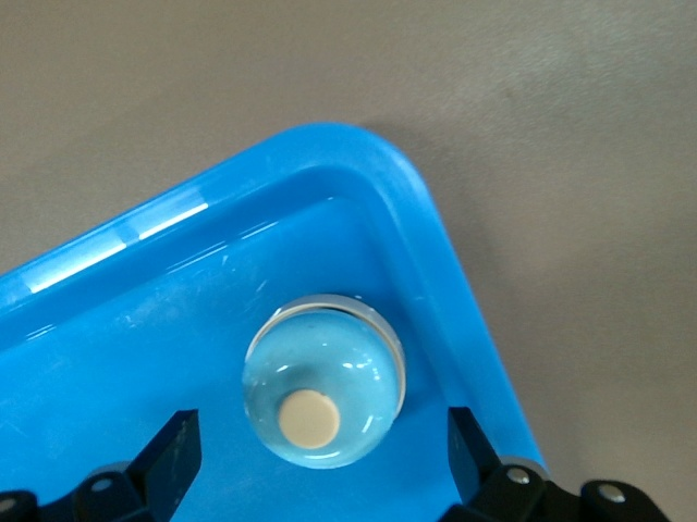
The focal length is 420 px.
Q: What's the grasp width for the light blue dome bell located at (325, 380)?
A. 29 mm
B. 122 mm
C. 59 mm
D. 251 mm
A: C.
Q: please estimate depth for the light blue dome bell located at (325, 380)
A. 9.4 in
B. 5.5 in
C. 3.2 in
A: B.
